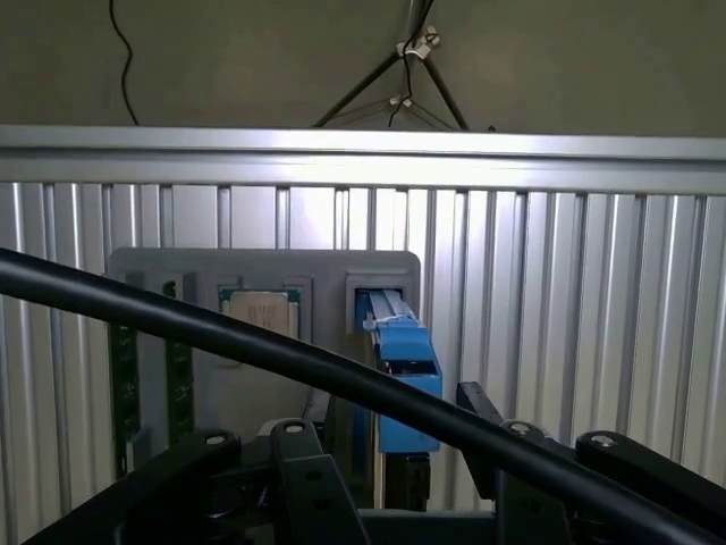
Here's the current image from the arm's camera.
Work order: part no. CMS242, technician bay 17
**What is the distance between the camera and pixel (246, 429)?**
31 centimeters.

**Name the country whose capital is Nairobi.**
Kenya

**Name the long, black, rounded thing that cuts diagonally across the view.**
a black cable or tube

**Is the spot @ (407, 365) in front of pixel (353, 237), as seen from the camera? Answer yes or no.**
Yes.

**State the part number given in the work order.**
CMS242

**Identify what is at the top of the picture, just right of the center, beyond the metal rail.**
a tripod or stand with dark legs

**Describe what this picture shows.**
A gripper's black fingers and a black cable are in front of a gray holder with computer parts and a blue object, on a ribbed silver metal surface.

